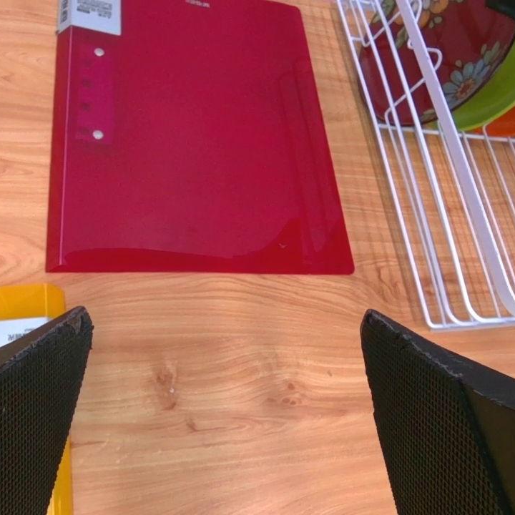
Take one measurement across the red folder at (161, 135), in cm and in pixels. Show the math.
Real size ≈ 24.5 cm
Endpoints: (52, 134), (327, 137)
Size in pixels = √((327 − 52)² + (137 − 134)²) = 275 px
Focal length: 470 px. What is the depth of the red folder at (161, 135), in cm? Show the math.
Depth = focal length × real size ÷ size in pixels = 470 × 24.5 ÷ 275 = 41.9 cm
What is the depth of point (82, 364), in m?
0.142
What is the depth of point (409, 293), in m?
0.400
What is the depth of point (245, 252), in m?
0.371
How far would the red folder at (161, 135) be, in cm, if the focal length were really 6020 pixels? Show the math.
Depth = focal length × real size ÷ size in pixels = 6020 × 24.5 ÷ 275 = 536.3 cm
